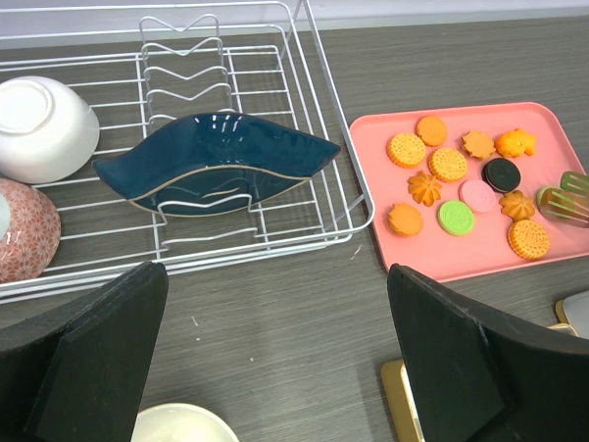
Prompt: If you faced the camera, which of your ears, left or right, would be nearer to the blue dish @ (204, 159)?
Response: right

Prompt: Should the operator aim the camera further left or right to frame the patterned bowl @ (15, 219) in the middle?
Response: left

